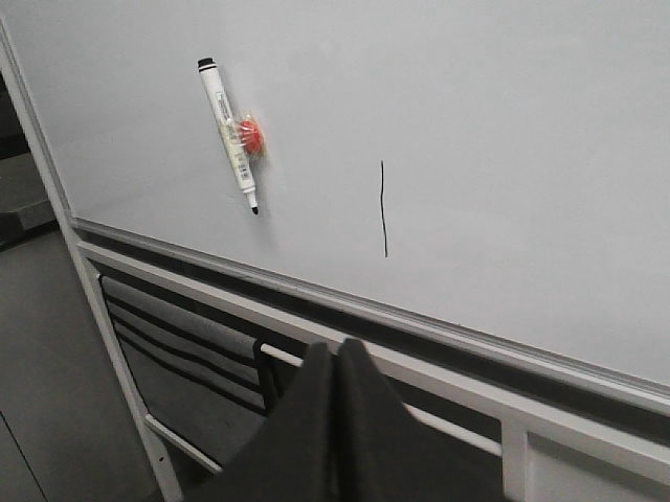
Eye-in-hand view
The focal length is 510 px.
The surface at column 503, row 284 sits 34.7 cm from the camera.
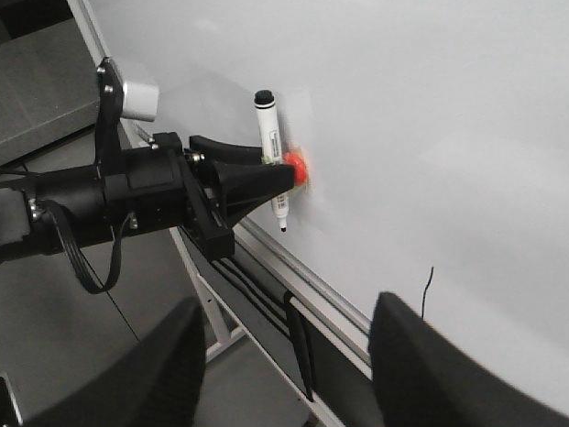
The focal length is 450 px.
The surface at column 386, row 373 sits 10.2 cm from the camera.
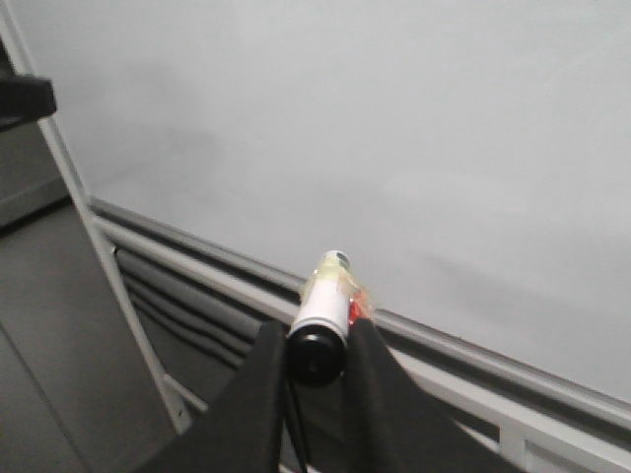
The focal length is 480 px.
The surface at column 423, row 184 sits 32.2 cm from the camera.
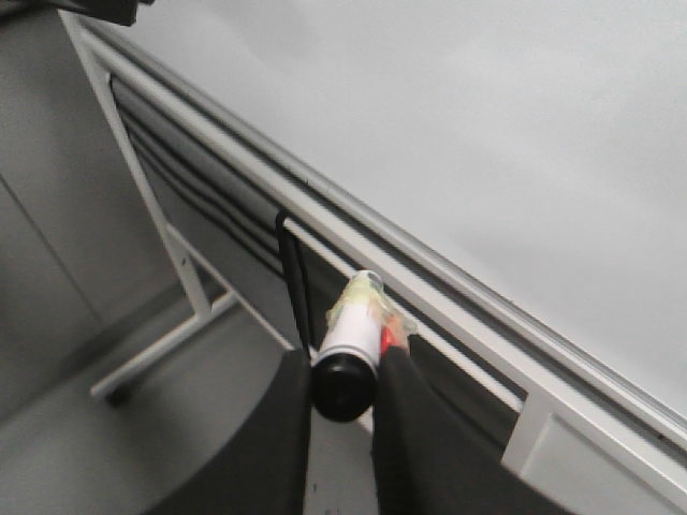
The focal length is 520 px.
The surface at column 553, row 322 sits 31.8 cm from the camera.
